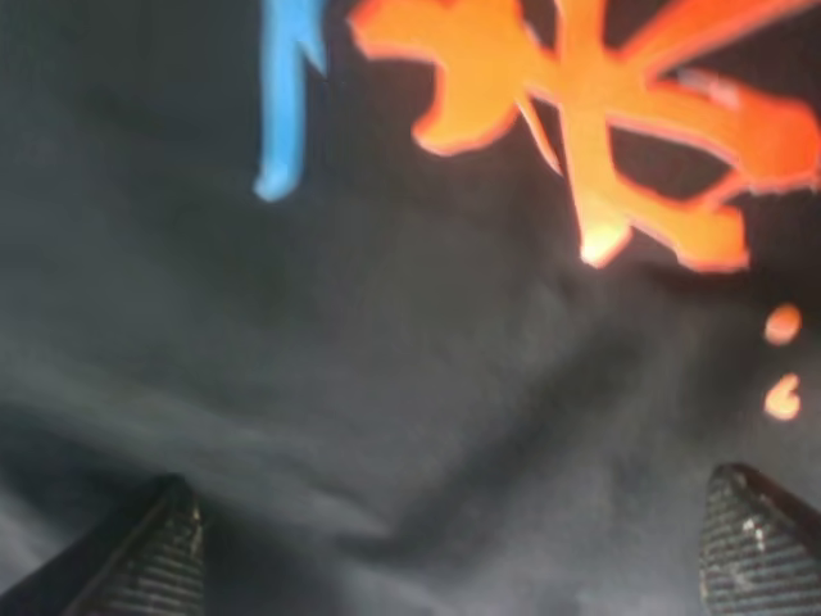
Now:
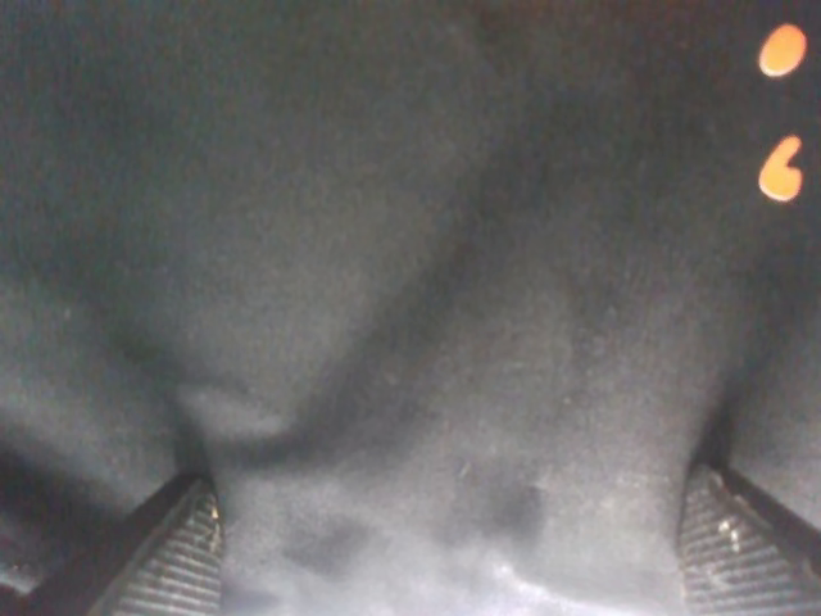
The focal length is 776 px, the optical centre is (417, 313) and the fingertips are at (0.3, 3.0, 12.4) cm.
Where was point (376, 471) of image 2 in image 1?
[456, 577]
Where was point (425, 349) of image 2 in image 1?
[500, 495]
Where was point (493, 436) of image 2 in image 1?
[547, 563]
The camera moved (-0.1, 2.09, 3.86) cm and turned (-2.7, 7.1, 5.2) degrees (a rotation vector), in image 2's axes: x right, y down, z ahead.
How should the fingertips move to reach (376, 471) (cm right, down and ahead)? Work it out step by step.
In image 1: (456, 577)
Lens distortion: small
With the camera's turn undone = (456, 577) rotated by (2.7, -7.1, -5.2) degrees = (382, 537)
Parallax in y = 537 − 471 = 66 px
Pixels from centre = 537 − 313 = 224 px
Depth = (focal length × move down − pixels from centre × move ahead) ÷ parallax = (776 × 2.09 − 224 × 3.86) ÷ 66 = (1621.84 − 864.64) ÷ 66 = 757.2 ÷ 66 = 11.5 cm
Right of the camera = (x − centre x) × depth ÷ focal length = (376 − 417) × 11.5 ÷ 776 = -0.6 cm
Down from the camera = (y − centre y) × depth ÷ focal length = (471 − 313) × 11.5 ÷ 776 = 2.3 cm
Offset = (right, down, depth) − fingertips = (-0.6, 2.3, 11.5) − (0.3, 3.0, 12.4) = (-0.9, -0.7, -0.9) cm
Would closing now pinch that exact spot? maybe
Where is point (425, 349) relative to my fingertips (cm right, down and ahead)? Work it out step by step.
In image 1: (500, 495)
Lens distortion: small
With the camera's turn undone = (500, 495) rotated by (2.7, -7.1, -5.2) degrees = (418, 452)
Parallax in y = 452 − 349 = 103 px
Pixels from centre = 452 − 313 = 139 px
Depth = (focal length × move down − pixels from centre × move ahead) ÷ parallax = (776 × 2.09 − 139 × 3.86) ÷ 103 = (1621.84 − 536.54) ÷ 103 = 1085.3 ÷ 103 = 10.5 cm
Right of the camera = (x − centre x) × depth ÷ focal length = (425 − 417) × 10.5 ÷ 776 = 0.1 cm
Down from the camera = (y − centre y) × depth ÷ focal length = (349 − 313) × 10.5 ÷ 776 = 0.5 cm
Offset = (right, down, depth) − fingertips = (0.1, 0.5, 10.5) − (0.3, 3.0, 12.4) = (-0.2, -2.5, -1.9) cm
Would closing now pinch that exact spot? no
